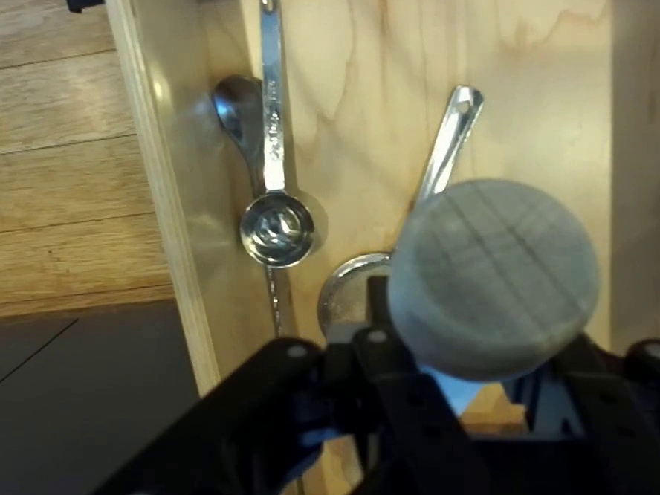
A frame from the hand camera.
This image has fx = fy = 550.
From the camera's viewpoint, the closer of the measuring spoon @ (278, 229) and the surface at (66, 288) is the measuring spoon @ (278, 229).
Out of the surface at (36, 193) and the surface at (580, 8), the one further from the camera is the surface at (36, 193).
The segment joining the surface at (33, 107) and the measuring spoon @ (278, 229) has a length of 79cm.
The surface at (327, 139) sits 32cm from the camera.
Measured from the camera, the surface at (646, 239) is 32cm away.
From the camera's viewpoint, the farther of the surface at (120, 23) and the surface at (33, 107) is the surface at (33, 107).
